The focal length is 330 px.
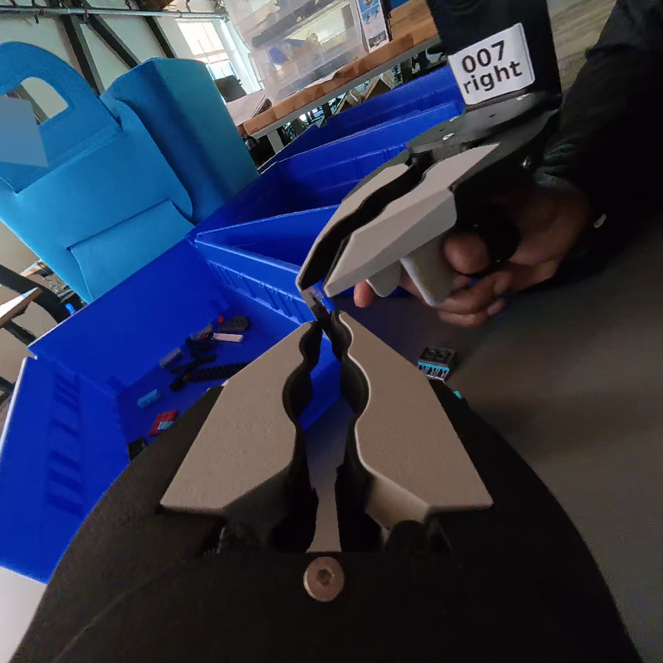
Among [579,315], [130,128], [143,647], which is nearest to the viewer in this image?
[143,647]

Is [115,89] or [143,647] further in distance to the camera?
[115,89]

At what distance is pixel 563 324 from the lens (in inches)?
9.14

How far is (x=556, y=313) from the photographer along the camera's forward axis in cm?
24.2

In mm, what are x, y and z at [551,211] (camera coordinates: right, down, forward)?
(128, -68, 202)

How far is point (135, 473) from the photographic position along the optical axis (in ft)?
0.22

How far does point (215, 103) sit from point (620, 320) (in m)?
0.66

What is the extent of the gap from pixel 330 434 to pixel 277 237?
8.24 inches

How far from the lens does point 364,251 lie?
139 millimetres

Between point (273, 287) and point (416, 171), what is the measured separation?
0.13 meters

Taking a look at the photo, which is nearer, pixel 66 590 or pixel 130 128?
pixel 66 590

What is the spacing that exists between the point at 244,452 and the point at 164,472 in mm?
17

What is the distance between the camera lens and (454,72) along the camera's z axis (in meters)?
0.20

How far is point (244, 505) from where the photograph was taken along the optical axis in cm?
6.2

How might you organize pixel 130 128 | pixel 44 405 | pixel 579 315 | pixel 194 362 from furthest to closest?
pixel 130 128, pixel 194 362, pixel 44 405, pixel 579 315

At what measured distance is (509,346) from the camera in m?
0.23

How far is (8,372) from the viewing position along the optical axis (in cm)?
307.6

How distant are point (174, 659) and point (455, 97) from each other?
69.2cm

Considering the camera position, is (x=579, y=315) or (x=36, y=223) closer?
(x=579, y=315)

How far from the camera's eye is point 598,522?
0.475 ft

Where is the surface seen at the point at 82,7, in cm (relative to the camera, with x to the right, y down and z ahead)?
(-341.7, -439.6, 480.9)

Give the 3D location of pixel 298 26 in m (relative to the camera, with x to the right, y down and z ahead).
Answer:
(-0.122, -1.096, 1.291)

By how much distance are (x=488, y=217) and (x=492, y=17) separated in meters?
0.09
